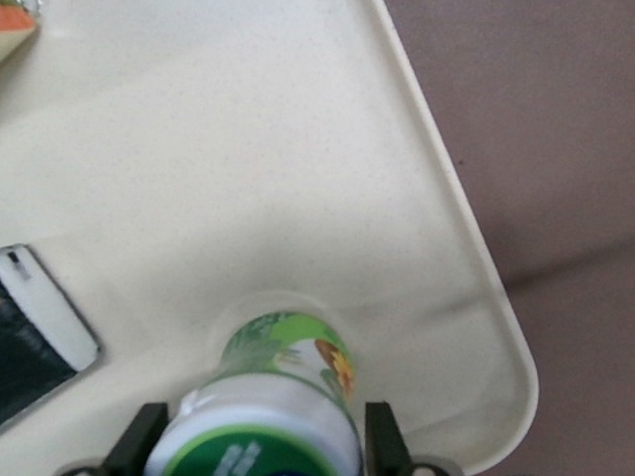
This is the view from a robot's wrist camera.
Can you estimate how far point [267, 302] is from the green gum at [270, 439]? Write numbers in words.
eighty-five millimetres
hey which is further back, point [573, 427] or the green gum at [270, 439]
point [573, 427]
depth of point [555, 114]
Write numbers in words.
one hundred eighty-six millimetres
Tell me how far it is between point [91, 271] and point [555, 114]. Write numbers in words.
one hundred eighty-three millimetres
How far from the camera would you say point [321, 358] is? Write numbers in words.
one hundred sixty-seven millimetres
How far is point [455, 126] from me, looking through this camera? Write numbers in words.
one hundred eighty-eight millimetres
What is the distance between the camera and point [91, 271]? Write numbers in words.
two hundred two millimetres
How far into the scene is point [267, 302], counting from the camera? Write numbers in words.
one hundred ninety-nine millimetres
